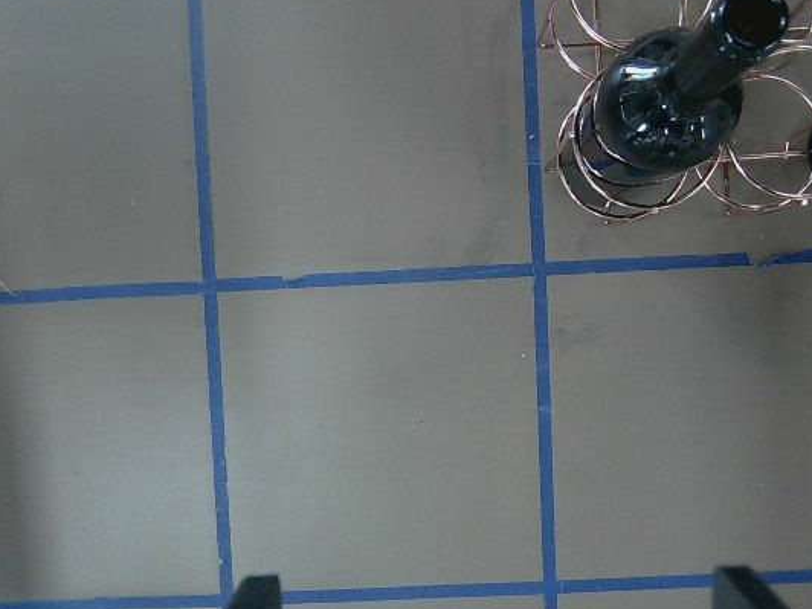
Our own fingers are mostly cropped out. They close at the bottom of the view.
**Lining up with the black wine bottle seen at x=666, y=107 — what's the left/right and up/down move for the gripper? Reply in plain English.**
Shift 96 mm to the right and 146 mm up.

